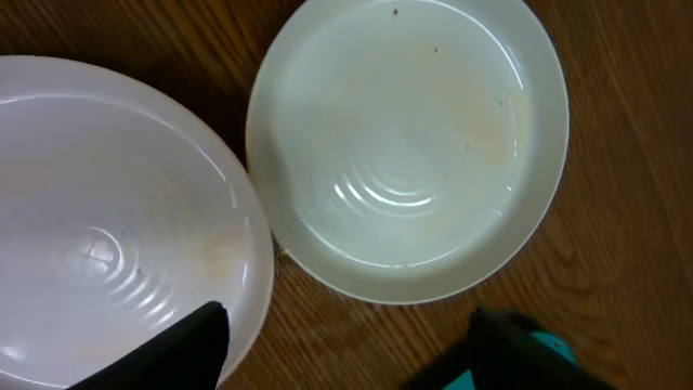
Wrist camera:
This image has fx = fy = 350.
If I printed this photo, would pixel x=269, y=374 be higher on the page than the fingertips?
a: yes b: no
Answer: b
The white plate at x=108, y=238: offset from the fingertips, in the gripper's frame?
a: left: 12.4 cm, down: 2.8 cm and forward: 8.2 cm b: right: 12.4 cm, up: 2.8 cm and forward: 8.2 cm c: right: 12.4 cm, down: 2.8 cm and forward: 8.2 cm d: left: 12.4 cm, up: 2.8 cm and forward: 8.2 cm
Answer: a
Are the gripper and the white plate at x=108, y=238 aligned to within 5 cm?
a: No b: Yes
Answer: a
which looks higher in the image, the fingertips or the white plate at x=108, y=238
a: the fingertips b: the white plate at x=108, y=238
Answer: b
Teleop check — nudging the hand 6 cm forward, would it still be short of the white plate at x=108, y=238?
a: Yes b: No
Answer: a
